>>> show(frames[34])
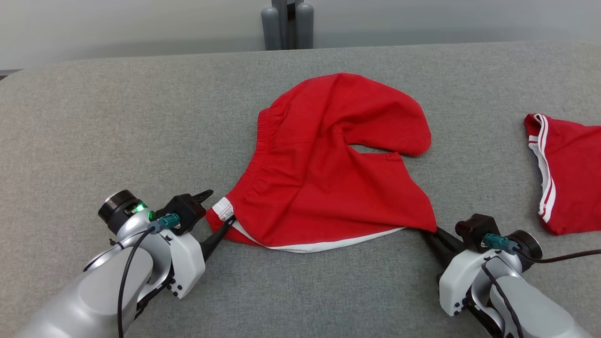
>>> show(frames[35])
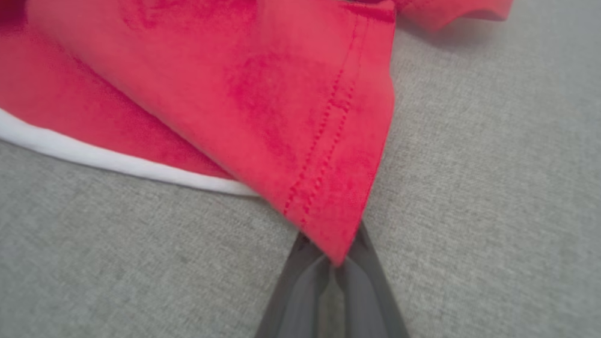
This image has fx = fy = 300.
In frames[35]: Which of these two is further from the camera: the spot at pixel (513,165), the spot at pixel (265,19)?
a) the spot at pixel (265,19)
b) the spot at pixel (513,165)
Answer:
a) the spot at pixel (265,19)
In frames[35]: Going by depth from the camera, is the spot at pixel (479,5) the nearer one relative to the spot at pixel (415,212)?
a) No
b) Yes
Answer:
a) No
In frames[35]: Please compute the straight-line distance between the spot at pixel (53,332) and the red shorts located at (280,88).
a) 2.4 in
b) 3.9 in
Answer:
b) 3.9 in
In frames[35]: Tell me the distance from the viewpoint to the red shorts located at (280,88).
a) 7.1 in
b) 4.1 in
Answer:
b) 4.1 in
